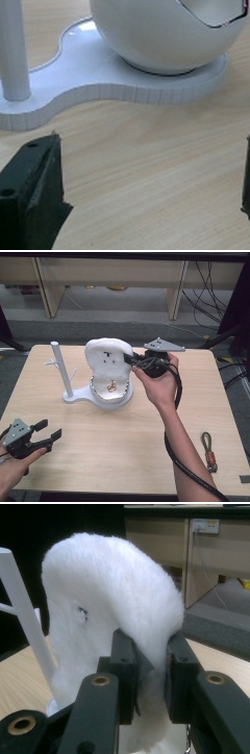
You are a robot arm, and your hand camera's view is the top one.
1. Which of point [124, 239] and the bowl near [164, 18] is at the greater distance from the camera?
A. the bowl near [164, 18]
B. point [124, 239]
A.
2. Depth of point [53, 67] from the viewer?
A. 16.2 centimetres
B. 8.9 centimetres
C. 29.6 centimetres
C.
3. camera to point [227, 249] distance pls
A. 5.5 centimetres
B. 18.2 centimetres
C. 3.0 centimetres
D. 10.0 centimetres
B.
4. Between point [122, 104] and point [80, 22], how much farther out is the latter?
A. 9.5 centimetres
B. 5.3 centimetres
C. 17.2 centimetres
A.
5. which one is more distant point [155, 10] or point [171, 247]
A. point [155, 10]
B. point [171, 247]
A.
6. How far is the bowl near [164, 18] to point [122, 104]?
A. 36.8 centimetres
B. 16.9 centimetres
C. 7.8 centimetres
C.
